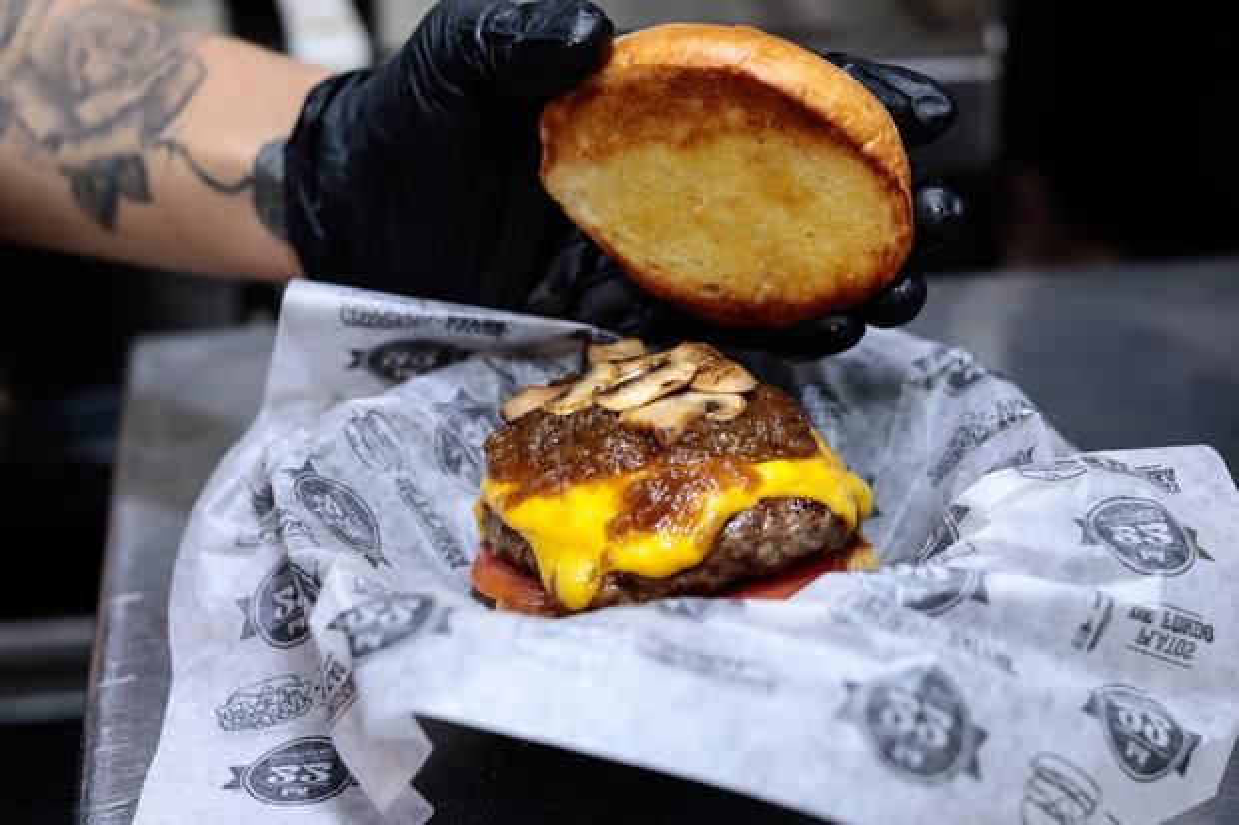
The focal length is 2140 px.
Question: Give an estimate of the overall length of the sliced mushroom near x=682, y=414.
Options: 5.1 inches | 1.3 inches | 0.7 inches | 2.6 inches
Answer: 1.3 inches

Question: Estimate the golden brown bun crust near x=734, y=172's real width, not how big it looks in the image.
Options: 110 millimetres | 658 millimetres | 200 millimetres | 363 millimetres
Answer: 110 millimetres

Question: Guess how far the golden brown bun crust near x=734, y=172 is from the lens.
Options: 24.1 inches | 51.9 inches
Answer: 24.1 inches

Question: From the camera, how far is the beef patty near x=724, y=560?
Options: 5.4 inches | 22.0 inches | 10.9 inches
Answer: 22.0 inches

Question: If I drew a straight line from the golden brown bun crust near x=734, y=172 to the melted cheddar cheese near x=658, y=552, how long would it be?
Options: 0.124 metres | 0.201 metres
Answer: 0.124 metres

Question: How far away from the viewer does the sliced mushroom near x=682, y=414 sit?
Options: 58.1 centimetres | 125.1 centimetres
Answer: 58.1 centimetres

